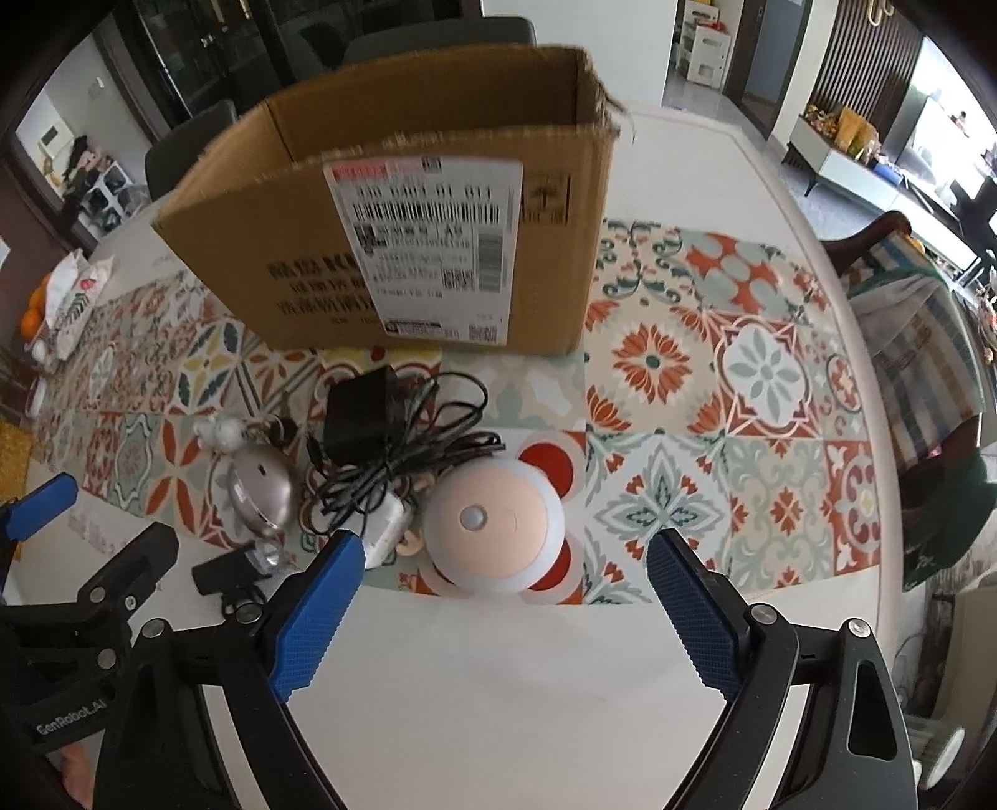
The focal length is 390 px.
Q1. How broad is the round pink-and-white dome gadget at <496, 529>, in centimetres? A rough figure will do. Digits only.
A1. 7

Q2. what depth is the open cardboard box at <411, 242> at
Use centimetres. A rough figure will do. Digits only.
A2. 15

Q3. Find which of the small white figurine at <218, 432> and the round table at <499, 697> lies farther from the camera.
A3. small white figurine

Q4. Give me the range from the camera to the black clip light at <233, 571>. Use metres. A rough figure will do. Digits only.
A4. 0.18

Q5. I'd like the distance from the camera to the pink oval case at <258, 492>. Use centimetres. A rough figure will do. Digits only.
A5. 19

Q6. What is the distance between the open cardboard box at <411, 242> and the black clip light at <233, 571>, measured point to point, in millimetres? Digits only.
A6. 209

